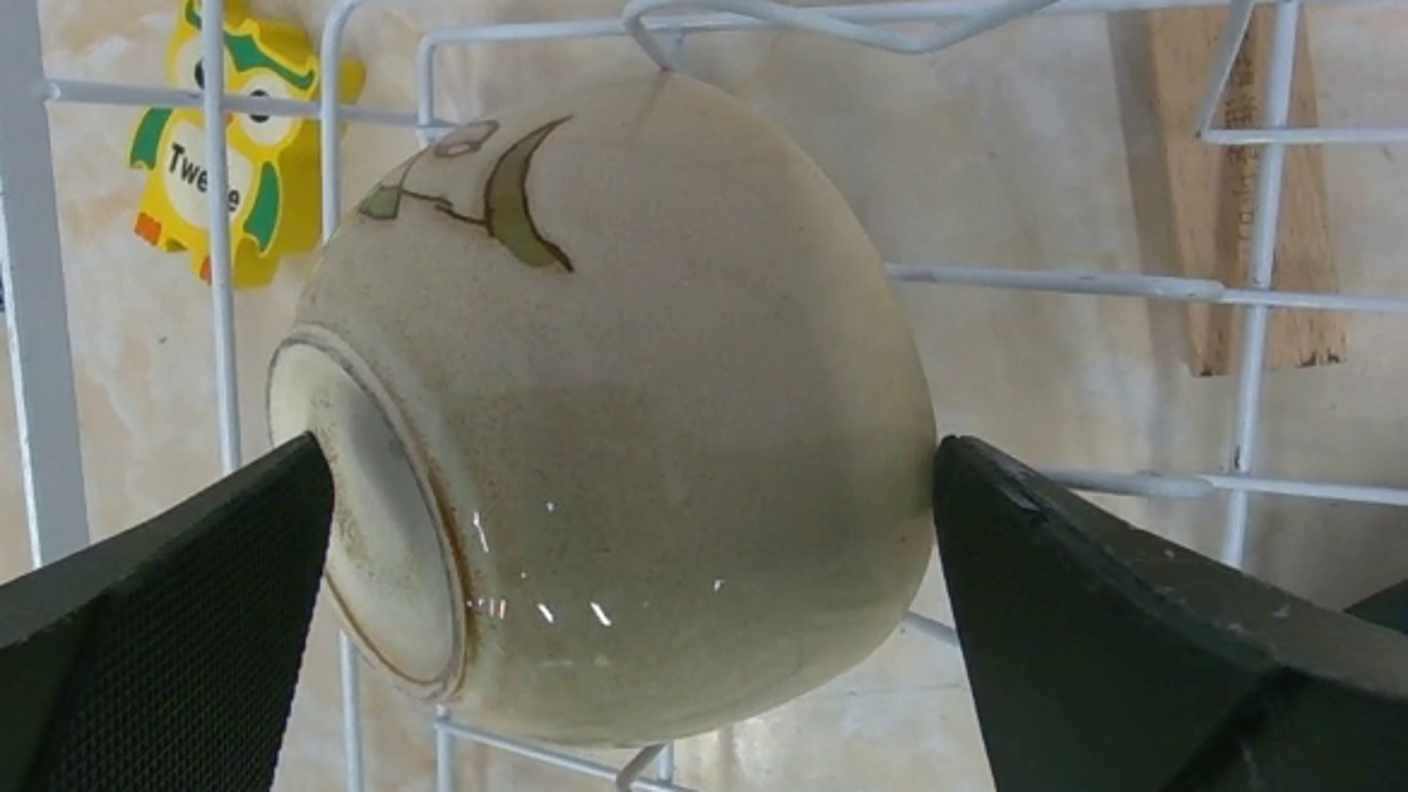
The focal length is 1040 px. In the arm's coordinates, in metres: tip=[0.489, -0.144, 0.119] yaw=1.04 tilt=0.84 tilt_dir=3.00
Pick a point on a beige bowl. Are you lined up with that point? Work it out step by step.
Beige bowl: pixel (598, 379)
Where the gripper would land if it went straight down: (633, 465)
Error right in the image ≈ 0.005 m (measured in the arm's xy plane; from this camera angle, the point appears left of the landing spot)
Error up in the image ≈ 0.016 m
Image right, in the arm's axes = (cos(yaw), sin(yaw)) = (cos(1.04), sin(1.04)) = (0.506, 0.862)
Image up, in the arm's axes = (-sin(yaw), cos(yaw)) = (-0.862, 0.506)
Move = error right * image right + error up * image up = 0.005 * (0.506, 0.862) + 0.016 * (-0.862, 0.506) = (-0.011, 0.012) m
Goal = tip + move = (0.489, -0.144) + (-0.011, 0.012) = (0.478, -0.132) m
Distance to move = sqrt((-0.011)^2 + 0.012^2) = 0.016 m
Lined up (within 0.02 m)? 0.016 < 0.02, so yes
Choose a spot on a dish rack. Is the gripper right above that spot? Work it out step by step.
Dish rack: pixel (682, 10)
Where the gripper would land if it went straight down: (633, 465)
Error right in the image ≈ -0.026 m (measured in the arm's xy plane; from this camera angle, the point appears right of the landing spot)
Error up in the image ≈ 0.081 m
Image right, in the arm's axes = (cos(yaw), sin(yaw)) = (cos(1.04), sin(1.04)) = (0.506, 0.862)
Image up, in the arm's axes = (-sin(yaw), cos(yaw)) = (-0.862, 0.506)
Move = error right * image right + error up * image up = -0.026 * (0.506, 0.862) + 0.081 * (-0.862, 0.506) = (-0.083, 0.019) m
Goal = tip + move = (0.489, -0.144) + (-0.083, 0.019) = (0.406, -0.125) m
Distance to move = sqrt((-0.083)^2 + 0.019^2) = 0.085 m
Lined up (within 0.02 m)? 0.085 >= 0.02, so no
